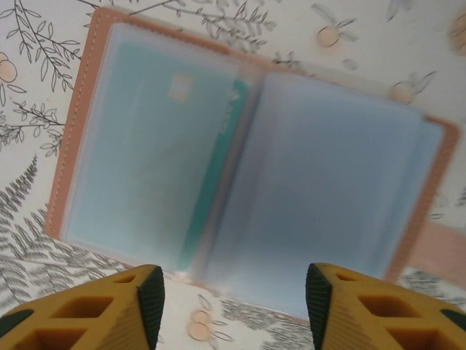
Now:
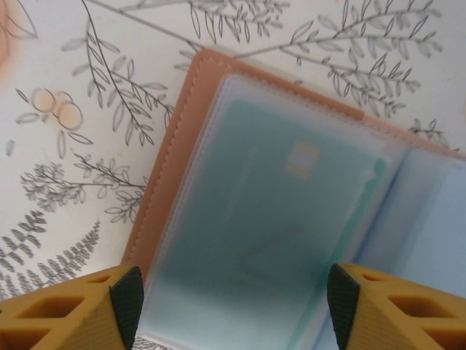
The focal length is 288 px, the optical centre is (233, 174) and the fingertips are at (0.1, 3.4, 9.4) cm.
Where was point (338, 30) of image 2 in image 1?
out of view
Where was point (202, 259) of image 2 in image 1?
[110, 176]
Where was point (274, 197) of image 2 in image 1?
[160, 119]
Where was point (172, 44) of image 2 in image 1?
[80, 8]
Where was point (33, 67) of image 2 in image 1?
out of view
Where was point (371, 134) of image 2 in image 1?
[228, 61]
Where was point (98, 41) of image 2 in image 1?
[24, 9]
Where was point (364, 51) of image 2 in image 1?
[228, 1]
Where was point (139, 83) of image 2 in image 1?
[58, 41]
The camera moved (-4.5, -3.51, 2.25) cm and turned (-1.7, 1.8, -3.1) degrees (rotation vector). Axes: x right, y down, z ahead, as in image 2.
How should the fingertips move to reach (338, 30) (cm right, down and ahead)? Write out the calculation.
In image 1: out of view, so can't triangulate
Depth by eye ≈ 9.3 cm
Right of the camera = (x - centre x) × depth / focal length = (338 - 233) × 9.3 / 288 = 3.4 cm
Down from the camera = (y - centre y) × depth / focal length = (30 - 174) × 9.3 / 288 = -4.7 cm
From the fingertips = (right, down, depth) - fingertips = (3.4, -4.7, 9.3) - (0.1, 3.4, 9.4) = (3.3, -8.1, -0.1) cm
Between the fingers? no
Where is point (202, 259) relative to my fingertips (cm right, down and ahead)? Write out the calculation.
In image 1: (110, 176)
Lens distortion: small
Without the rotation = (110, 176) rotated by (1.7, -1.8, 3.1) degrees = (99, 160)
Shift in x = 99 - 202 = -103 px
Pixels from centre = 99 - 233 = -134 px
Depth = (focal length × move right - pixels from centre × move ahead) / shift = (288 × (-4.5) - (-134) × 2.25) / (-103) = (-1296 - (-301.5)) / (-103) = -994.5 / (-103) = 9.7 cm
Right of the camera = (x - centre x) × depth / focal length = (202 - 233) × 9.7 / 288 = -1.0 cm
Down from the camera = (y - centre y) × depth / focal length = (259 - 174) × 9.7 / 288 = 2.9 cm
From the fingertips = (right, down, depth) - fingertips = (-1.0, 2.9, 9.7) - (0.1, 3.4, 9.4) = (-1.1, -0.5, 0.3) cm
Between the fingers? maybe
